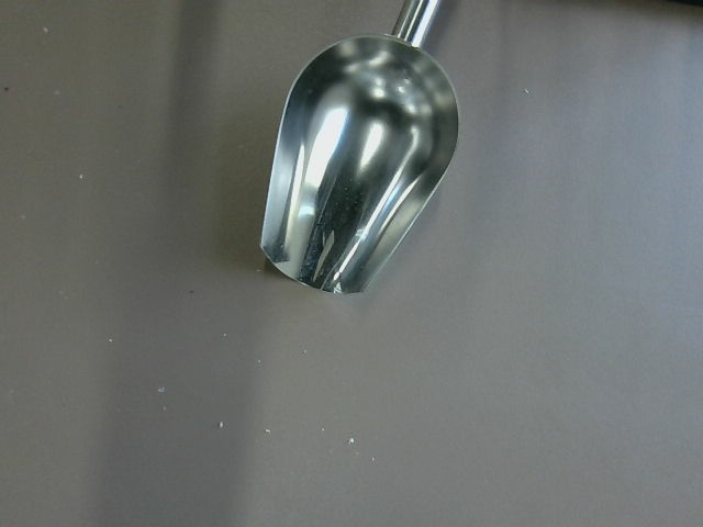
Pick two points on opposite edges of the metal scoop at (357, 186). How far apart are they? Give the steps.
True size ≈ 14.6 cm
Edges: (337, 294), (387, 35)
Size in the image = sqrt((387 - 337)^2 + (294 - 35)^2) = 264 px
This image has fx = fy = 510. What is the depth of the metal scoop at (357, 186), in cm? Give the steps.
Depth = focal length * true size / size in the image = 510 * 14.6 / 264 = 28.2 cm
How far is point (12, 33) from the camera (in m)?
0.308
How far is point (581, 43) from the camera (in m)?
0.322
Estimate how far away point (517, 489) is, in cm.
32.1
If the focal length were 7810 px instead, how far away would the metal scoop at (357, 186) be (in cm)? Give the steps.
Depth = focal length * true size / size in the image = 7810 * 14.6 / 264 = 431.9 cm
